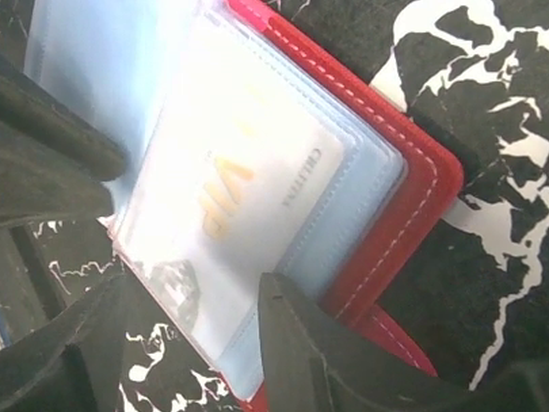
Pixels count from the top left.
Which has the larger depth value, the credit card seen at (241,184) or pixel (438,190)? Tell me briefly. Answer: The credit card seen at (241,184), it's more distant.
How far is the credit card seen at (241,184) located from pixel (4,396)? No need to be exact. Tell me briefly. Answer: I'd say 9 cm.
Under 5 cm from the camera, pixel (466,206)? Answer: No.
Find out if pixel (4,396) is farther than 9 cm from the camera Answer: No.
